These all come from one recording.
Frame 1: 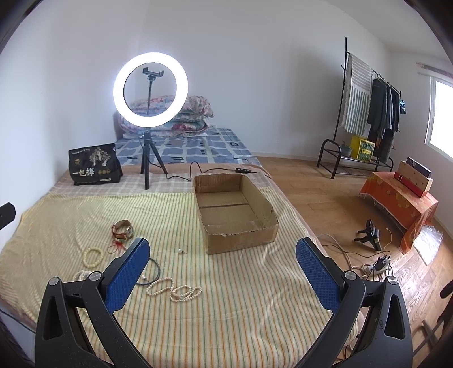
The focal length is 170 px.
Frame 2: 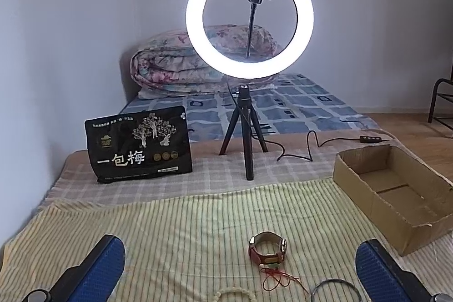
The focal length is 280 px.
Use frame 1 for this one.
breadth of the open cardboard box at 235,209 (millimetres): 186
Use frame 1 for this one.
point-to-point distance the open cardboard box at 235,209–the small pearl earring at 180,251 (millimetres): 204
